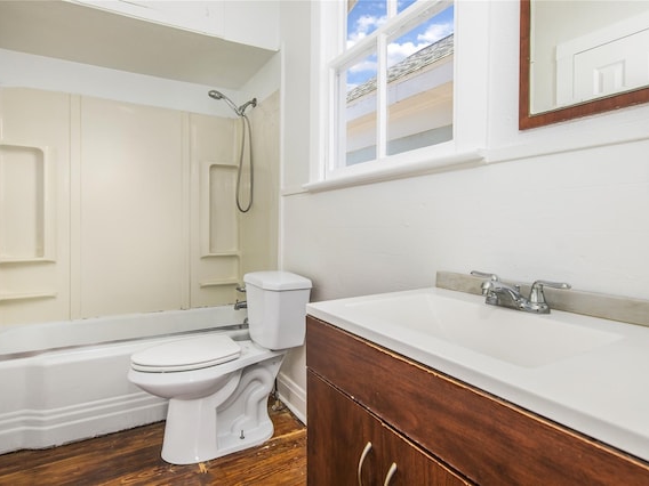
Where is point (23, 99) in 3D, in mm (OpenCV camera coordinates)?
(-1897, -904, 2229)

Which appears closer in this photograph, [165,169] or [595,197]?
[595,197]

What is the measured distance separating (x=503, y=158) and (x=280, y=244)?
1.41 meters

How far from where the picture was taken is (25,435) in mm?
1615

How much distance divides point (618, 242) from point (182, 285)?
264cm

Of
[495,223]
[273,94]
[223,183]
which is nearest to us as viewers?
[495,223]

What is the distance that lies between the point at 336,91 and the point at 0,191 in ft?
7.02

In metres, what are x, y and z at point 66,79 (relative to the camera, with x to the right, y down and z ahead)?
(-1.71, -1.09, 2.35)

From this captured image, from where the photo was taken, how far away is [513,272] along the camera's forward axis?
97 centimetres

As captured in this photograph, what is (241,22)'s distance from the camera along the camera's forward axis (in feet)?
6.93

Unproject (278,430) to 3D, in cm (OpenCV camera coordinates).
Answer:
(-23, 94, 180)

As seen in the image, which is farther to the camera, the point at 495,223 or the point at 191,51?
the point at 191,51

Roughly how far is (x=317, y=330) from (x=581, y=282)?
0.63m

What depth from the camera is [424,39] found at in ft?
4.45

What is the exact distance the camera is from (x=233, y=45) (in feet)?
7.05

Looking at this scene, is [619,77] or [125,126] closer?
[619,77]

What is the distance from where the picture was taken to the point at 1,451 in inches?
62.0

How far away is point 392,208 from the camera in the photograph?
135 centimetres

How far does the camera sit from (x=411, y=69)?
4.62 ft

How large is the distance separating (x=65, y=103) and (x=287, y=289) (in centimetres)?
202

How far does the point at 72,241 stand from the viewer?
237 cm

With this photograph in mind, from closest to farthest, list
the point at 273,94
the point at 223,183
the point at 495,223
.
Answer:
the point at 495,223, the point at 273,94, the point at 223,183

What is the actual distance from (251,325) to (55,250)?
1.53 meters
